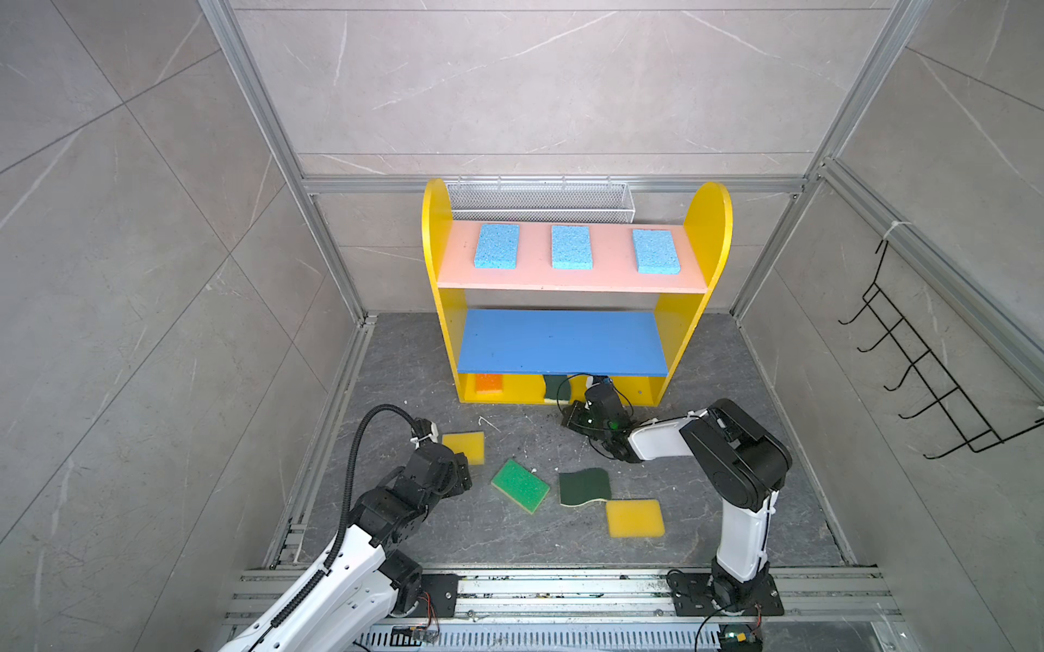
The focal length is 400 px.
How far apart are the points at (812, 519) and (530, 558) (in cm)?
61.0
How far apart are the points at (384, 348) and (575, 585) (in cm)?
78.6
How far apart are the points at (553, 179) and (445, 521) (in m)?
0.797
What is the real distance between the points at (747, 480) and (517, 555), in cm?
49.4
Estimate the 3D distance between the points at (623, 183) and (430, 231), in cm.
49.4
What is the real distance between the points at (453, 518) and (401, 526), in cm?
32.3
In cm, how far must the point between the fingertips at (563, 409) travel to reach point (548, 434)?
7.3
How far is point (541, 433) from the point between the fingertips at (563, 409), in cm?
8.1
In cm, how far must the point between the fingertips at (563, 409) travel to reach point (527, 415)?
9.4
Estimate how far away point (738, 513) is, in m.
0.562
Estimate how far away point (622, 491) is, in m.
0.879
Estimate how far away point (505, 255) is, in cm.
74.0
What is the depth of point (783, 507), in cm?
86.3
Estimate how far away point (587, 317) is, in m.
1.033
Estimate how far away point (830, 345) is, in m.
0.922
